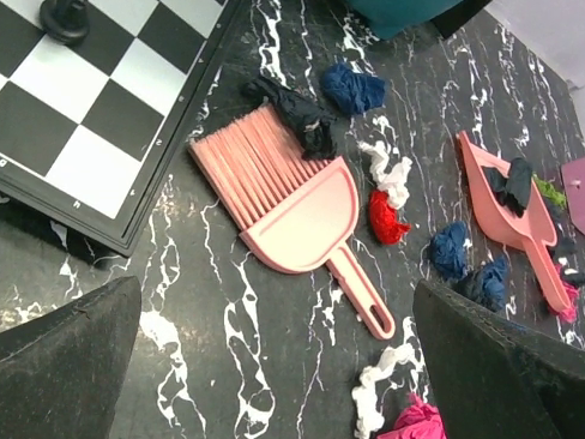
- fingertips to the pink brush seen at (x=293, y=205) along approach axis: 0.144 meters.
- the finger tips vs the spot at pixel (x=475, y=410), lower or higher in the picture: Higher.
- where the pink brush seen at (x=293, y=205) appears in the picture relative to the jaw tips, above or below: Above.
